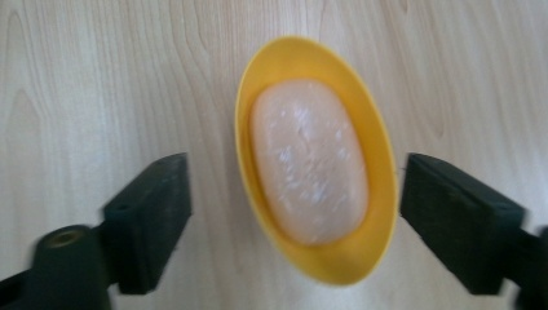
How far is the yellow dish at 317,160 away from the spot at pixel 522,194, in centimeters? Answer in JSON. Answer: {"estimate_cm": 16.6}
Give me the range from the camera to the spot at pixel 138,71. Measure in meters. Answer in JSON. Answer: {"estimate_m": 0.199}
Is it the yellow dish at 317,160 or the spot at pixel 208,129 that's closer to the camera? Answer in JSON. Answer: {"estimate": "yellow dish at 317,160"}
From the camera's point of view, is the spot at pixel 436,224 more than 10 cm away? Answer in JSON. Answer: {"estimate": false}
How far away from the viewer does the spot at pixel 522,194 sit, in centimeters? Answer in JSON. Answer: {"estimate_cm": 19.8}
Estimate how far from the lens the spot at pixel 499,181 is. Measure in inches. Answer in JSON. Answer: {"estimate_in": 7.8}
